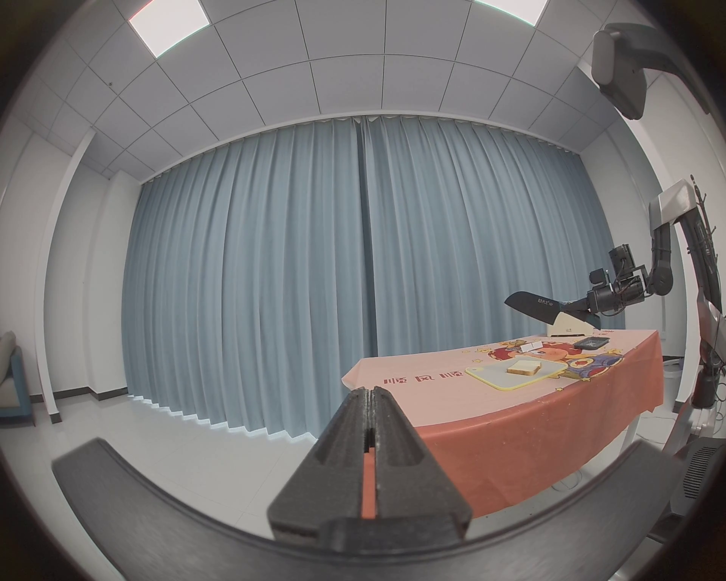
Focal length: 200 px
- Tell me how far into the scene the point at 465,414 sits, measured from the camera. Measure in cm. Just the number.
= 29.3
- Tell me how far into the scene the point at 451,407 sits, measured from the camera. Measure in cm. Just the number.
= 32.7
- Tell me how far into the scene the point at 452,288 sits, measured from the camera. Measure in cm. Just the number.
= 135.3
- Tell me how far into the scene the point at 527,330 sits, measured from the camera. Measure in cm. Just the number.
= 129.8
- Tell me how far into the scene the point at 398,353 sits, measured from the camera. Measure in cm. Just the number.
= 129.8
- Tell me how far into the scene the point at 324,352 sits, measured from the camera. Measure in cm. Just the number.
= 132.5
